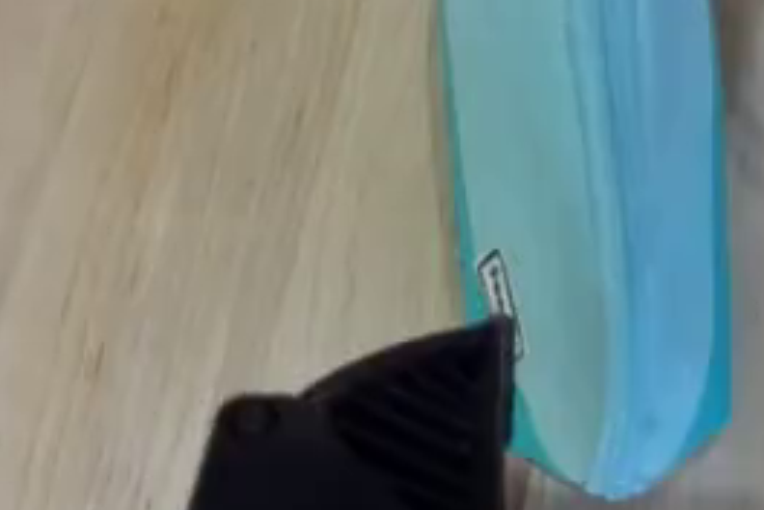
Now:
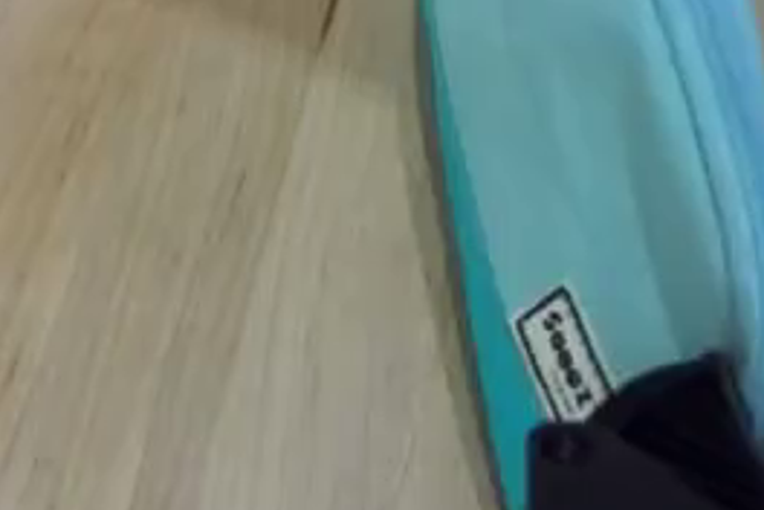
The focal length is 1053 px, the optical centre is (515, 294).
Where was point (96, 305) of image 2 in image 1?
[192, 225]
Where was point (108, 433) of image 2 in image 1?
[202, 326]
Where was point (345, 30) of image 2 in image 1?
out of view
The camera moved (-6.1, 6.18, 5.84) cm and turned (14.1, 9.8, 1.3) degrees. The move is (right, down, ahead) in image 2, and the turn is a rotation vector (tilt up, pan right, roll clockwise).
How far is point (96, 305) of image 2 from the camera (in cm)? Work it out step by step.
Match in image 1: (192, 225)
Lens distortion: small
Corrected for the turn = (192, 225) rotated by (-14.1, -9.8, -1.3) degrees = (-25, 502)
Shift in y = 502 - 305 = 197 px
Pixels from centre = 502 - 294 = 208 px
Depth = (focal length · move down - pixels from centre · move ahead) / shift = (1053 · 6.18 - 208 · 5.84) / 197 = (6507.54 - 1214.72) / 197 = 5292.82 / 197 = 26.9 cm
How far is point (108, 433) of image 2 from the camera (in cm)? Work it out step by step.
Match in image 1: (202, 326)
Lens distortion: small
Corrected for the turn = (202, 326) rotated by (-14.1, -9.8, -1.3) degrees = (-22, 616)
Shift in y = 616 - 433 = 183 px
Pixels from centre = 616 - 294 = 322 px
Depth = (focal length · move down - pixels from centre · move ahead) / shift = (1053 · 6.18 - 322 · 5.84) / 183 = (6507.54 - 1880.48) / 183 = 4627.06 / 183 = 25.3 cm
